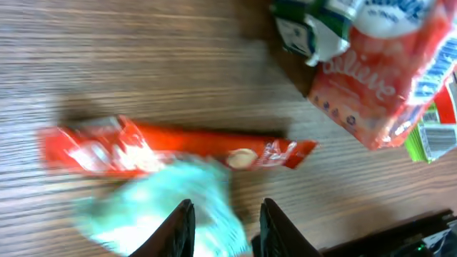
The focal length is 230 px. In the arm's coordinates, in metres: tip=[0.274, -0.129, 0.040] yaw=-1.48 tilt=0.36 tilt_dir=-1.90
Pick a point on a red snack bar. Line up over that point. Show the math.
Red snack bar: at (178, 150)
Spot straight below the gripper: (200, 143)
Offset right in the picture: about -0.012 m
Offset up in the picture: about -0.003 m
Picture right, in the arm's axes = (cos(yaw), sin(yaw)) = (cos(-1.48), sin(-1.48)) = (0.091, -0.996)
Picture up, in the arm's axes = (-sin(yaw), cos(yaw)) = (0.996, 0.091)
Move = offset right * picture right + offset up * picture up = -0.012 * (0.091, -0.996) + (-0.003) * (0.996, 0.091) = (-0.004, 0.012) m
New position = tip + move = (0.274, -0.129) + (-0.004, 0.012) = (0.270, -0.117) m
Distance to move = sqrt((-0.004)^2 + 0.012^2) = 0.013 m
Lined up to begin with (within 0.02 m)? 0.013 < 0.02, so yes
